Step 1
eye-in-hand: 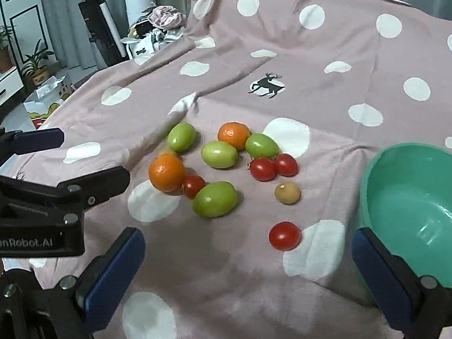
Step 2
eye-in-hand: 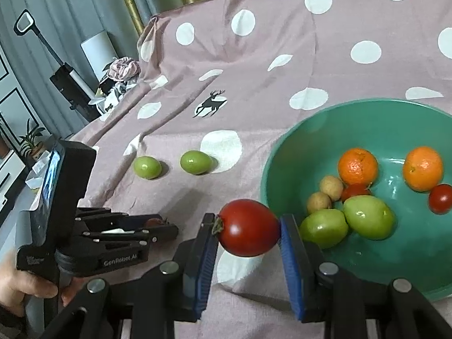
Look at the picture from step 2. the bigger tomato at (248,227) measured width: 27mm
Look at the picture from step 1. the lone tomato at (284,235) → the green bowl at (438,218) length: 213mm
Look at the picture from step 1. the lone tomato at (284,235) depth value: 230mm
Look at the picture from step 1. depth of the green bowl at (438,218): 248mm
